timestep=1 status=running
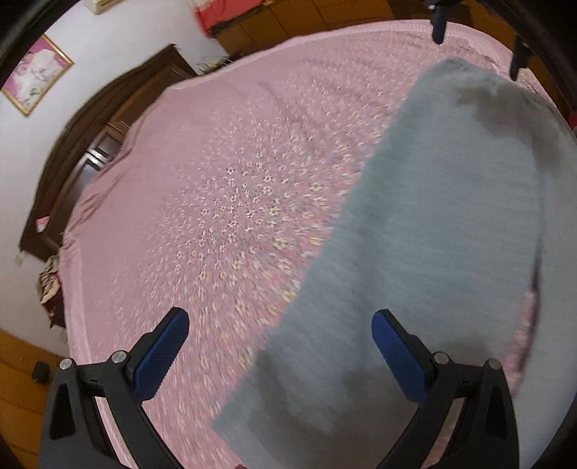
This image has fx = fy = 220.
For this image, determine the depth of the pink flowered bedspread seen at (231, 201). Somewhere near 28.7 cm.
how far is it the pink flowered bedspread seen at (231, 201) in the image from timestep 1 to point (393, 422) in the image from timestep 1 Somewhere around 29.6 cm.
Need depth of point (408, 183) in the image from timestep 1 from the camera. Depth: 18.0 cm.
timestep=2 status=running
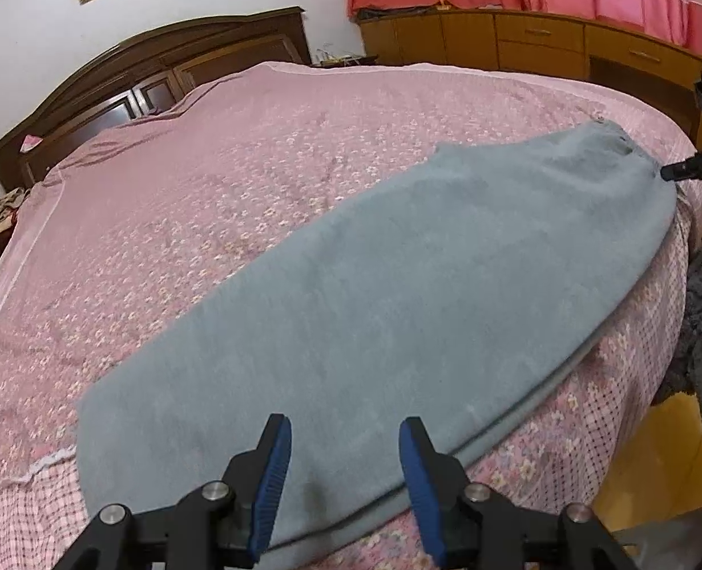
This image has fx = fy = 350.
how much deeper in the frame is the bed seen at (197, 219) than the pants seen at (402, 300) 13.9 cm.
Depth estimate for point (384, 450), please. That's 13.2 cm.
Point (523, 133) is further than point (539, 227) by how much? 17.2 cm farther.
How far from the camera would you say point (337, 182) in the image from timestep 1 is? It's 22.0 cm away.
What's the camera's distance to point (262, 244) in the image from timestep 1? Roughly 22.8 cm from the viewpoint.
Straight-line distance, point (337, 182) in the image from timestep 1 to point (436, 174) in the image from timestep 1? 10.6 cm
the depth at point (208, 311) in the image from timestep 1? I'd estimate 22.2 cm.
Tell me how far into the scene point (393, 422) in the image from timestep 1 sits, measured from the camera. That's 10.2 cm.
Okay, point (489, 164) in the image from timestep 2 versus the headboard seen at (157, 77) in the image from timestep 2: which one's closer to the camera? Point (489, 164) in the image from timestep 2 is nearer the lens.
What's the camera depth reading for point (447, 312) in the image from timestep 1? Point (447, 312) in the image from timestep 1 sits about 12.0 cm away.
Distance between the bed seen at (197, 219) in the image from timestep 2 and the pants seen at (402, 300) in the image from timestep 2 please 24.4 cm or so.
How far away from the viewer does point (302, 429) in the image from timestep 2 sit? Maybe 14.5 cm.
